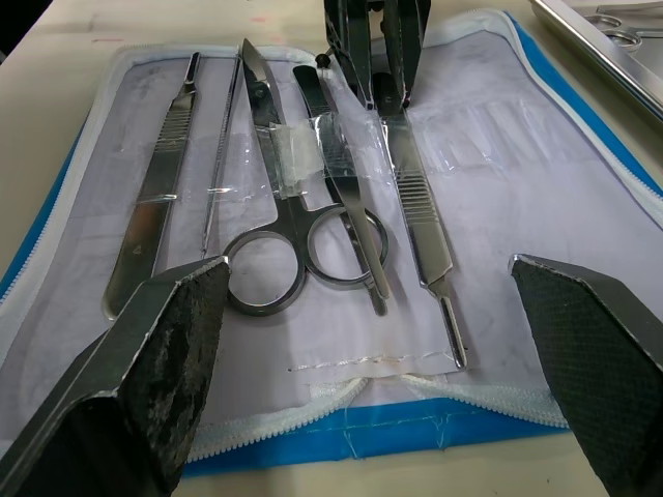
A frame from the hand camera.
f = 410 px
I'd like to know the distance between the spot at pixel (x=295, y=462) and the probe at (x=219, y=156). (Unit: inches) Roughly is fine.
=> 4 inches
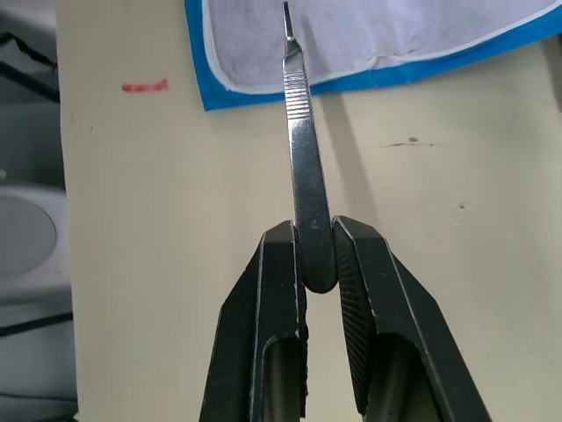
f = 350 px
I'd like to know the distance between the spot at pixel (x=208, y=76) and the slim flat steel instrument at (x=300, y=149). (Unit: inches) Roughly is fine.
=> 3 inches
